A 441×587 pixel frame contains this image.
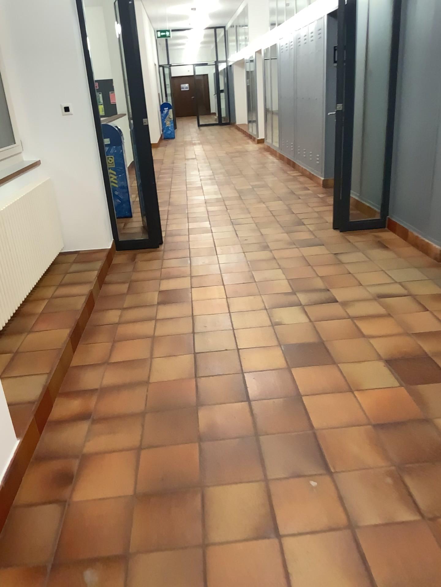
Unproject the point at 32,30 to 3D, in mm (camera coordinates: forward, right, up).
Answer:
(3725, -1423, 1958)

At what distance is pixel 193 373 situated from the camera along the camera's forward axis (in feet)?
8.42

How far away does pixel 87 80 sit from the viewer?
3922 millimetres

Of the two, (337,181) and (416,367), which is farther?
(337,181)

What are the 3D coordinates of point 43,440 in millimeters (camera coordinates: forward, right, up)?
(2137, -766, -669)

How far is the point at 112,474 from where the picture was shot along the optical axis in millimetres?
1920

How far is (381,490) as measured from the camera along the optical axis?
5.74 feet

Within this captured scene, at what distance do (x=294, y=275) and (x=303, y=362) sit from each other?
1.27 m

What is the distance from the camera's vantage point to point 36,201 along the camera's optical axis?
11.6ft

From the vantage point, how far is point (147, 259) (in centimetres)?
434

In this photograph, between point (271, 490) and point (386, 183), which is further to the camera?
point (386, 183)

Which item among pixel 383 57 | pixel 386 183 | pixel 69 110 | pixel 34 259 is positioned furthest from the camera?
pixel 386 183

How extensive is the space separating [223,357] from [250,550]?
4.00 feet

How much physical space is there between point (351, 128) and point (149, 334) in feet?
9.39

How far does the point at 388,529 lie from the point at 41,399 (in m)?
1.54

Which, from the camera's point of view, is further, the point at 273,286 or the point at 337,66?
the point at 337,66

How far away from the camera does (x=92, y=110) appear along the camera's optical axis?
404 cm

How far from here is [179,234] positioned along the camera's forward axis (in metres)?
4.96

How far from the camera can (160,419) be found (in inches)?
87.8

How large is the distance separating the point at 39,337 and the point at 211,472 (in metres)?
1.46

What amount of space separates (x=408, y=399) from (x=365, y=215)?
3095 millimetres

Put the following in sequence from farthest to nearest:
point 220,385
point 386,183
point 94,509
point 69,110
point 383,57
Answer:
point 386,183 > point 383,57 > point 69,110 > point 220,385 > point 94,509

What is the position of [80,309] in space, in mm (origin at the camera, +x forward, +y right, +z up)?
(3238, -919, -149)
